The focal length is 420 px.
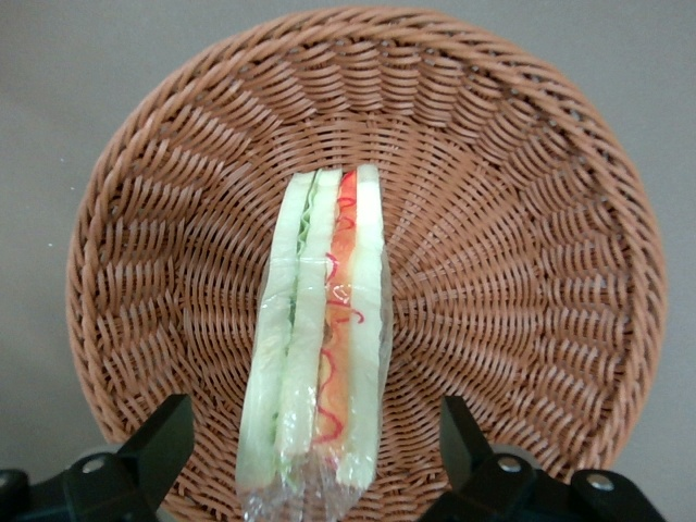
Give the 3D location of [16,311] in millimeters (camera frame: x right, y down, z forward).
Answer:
(-216, 29, 271)

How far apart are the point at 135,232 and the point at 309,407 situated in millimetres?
140

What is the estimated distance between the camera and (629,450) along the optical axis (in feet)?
0.903

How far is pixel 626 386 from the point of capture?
203mm

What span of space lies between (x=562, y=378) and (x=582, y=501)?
0.524 feet

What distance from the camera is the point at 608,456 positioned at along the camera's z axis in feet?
0.693

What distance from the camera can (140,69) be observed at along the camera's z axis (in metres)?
0.245

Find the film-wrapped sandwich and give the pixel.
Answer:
(318, 338)

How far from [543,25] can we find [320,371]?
0.227 meters

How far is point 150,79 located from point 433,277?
0.662ft

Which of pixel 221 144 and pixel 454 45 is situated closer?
pixel 454 45

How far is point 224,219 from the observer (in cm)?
24.3

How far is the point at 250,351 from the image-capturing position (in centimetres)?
25.2

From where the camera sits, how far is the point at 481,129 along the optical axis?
0.718ft

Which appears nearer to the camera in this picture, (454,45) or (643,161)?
(454,45)

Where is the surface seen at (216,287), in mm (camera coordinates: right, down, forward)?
(-79, 12, 248)

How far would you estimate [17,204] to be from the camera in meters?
0.260

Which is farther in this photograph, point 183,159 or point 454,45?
point 183,159
